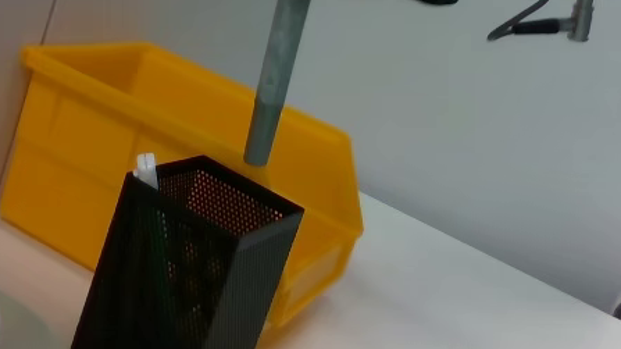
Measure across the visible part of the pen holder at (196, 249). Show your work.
True span ≈ 9.4 cm
Edge pixels: (102, 255), (269, 308)
Span in pixels = √((269 - 102)² + (308 - 255)²) = 175 px
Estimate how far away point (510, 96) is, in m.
0.855
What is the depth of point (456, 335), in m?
0.634
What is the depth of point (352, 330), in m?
0.586
